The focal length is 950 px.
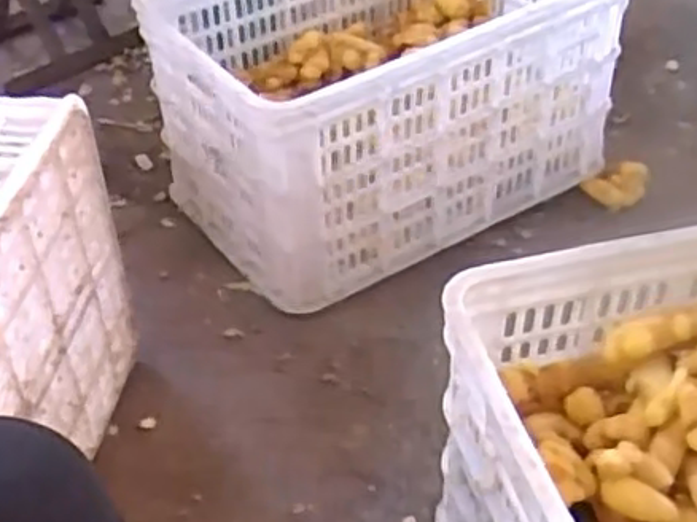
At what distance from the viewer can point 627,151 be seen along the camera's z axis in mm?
1388

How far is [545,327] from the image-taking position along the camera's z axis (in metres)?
0.792

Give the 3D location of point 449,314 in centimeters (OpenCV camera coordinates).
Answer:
(7.6, 4.2, 72.7)

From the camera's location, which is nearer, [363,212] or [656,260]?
[656,260]

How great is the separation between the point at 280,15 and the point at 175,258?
367 mm

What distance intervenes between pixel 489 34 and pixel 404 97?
116mm

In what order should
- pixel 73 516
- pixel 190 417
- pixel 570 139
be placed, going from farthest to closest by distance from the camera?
pixel 570 139 > pixel 190 417 > pixel 73 516

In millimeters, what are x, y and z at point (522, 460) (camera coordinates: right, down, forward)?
(113, 131, 616)

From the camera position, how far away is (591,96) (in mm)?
1223

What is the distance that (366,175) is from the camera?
108.2 centimetres

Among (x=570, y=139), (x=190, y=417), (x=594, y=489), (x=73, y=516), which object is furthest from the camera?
(x=570, y=139)

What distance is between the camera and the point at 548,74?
116.8 cm

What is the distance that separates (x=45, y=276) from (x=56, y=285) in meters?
0.029

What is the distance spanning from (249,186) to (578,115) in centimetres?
44.3

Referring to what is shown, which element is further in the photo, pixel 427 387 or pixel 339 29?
pixel 339 29

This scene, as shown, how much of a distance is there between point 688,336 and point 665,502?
14.8cm

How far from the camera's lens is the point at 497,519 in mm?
727

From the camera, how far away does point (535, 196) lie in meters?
1.276

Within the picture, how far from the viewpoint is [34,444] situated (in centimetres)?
39.7

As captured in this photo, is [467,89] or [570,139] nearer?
[467,89]

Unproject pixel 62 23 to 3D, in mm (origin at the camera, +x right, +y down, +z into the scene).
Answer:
(-532, -439, 1765)

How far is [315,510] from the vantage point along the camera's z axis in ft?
2.996

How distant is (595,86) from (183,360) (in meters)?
0.610
